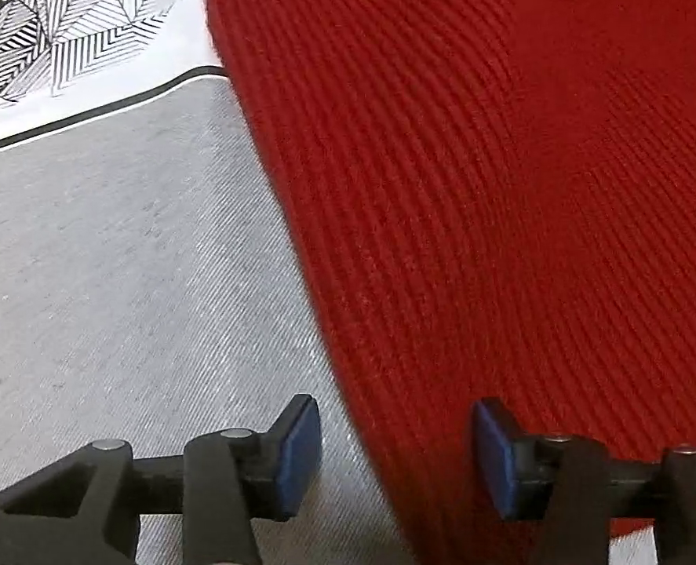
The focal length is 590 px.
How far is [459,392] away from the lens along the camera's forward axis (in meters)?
0.157

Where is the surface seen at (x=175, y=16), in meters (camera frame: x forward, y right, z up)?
(0.238, -0.081, 0.119)

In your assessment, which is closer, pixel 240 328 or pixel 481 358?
pixel 481 358

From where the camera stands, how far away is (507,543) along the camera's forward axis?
0.149 metres

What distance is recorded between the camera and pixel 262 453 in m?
0.103

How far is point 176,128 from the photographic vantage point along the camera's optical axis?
0.217 metres

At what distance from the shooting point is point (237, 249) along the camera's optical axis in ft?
0.657

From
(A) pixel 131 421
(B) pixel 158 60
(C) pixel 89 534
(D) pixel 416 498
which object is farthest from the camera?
(B) pixel 158 60

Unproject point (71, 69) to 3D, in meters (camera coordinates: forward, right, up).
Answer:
(0.229, -0.126, 0.093)

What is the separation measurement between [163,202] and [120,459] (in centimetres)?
13.2

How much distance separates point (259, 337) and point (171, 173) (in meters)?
0.073

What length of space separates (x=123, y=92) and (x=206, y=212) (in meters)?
0.072

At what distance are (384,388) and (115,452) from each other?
0.082 meters

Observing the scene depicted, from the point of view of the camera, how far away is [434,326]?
16.4 cm

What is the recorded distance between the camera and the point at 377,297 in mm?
168

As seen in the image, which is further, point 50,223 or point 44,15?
point 44,15

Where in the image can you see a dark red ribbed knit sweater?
[573,119]

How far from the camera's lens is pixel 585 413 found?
0.507 ft

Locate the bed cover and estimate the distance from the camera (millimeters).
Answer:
(23, 292), 195 millimeters
